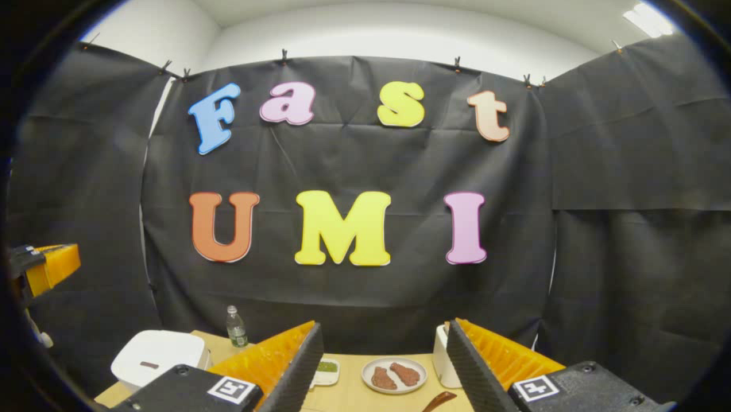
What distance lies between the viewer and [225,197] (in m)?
0.909

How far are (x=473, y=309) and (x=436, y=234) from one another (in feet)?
1.284

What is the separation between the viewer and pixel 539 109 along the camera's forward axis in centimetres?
106.7

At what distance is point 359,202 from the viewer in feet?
3.176

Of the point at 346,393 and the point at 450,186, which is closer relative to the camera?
the point at 346,393

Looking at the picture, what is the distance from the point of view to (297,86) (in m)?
1.004

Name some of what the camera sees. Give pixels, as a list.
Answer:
- rice cooker [157, 356]

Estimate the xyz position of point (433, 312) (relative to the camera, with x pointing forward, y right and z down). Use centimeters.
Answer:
(90.2, 26.3, 46.8)

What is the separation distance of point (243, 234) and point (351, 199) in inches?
17.47

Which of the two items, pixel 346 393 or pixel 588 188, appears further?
pixel 588 188

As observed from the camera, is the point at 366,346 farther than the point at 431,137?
No

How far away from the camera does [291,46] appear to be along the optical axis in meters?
1.080

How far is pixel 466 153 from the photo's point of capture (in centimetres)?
102.3

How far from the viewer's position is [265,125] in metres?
0.972

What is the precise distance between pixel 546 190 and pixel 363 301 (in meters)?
0.989

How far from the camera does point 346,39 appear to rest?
1136 millimetres

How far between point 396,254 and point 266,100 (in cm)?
92.5

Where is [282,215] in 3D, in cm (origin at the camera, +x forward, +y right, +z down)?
(92.9, -31.1, 3.8)
